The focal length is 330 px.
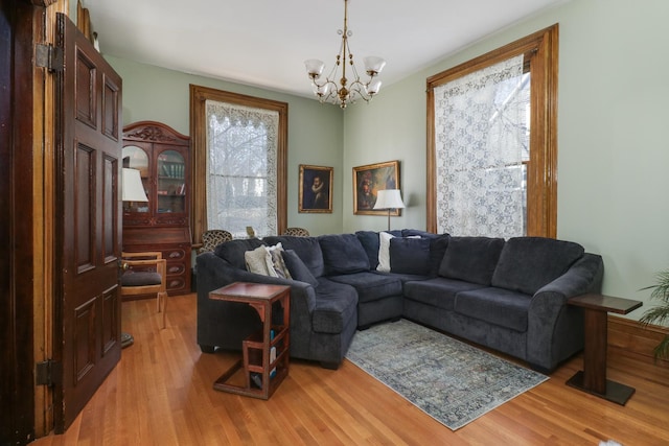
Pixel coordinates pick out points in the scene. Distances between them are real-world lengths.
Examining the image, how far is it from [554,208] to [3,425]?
14.0 ft

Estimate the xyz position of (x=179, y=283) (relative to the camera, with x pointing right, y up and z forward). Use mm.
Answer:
(-2086, -815, 4496)

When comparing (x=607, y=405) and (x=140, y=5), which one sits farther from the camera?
(x=140, y=5)

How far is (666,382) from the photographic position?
7.55 feet

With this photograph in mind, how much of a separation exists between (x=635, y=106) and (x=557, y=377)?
226cm

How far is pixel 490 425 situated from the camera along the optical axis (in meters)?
1.84

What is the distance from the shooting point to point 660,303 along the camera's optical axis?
2621 mm

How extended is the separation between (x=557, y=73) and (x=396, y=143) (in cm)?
226

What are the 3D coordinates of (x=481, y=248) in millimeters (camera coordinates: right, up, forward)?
(1532, -262, 3490)

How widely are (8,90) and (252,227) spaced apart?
389cm

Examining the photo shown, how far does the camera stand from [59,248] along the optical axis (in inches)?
68.4

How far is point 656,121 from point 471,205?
1.73 meters

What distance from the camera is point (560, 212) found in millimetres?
3230

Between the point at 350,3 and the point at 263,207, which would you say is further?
the point at 263,207

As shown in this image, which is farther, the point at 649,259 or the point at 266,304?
the point at 649,259

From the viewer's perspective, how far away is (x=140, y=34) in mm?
3867

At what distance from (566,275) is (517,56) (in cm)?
232

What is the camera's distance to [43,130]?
1.69 meters

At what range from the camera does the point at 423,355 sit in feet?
8.87

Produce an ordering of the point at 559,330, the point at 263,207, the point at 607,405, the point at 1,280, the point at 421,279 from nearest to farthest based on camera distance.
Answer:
the point at 1,280, the point at 607,405, the point at 559,330, the point at 421,279, the point at 263,207

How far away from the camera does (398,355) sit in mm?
2697

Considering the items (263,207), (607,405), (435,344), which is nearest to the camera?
(607,405)

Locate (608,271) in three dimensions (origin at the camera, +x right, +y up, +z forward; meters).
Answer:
(2.38, -0.42, 2.90)
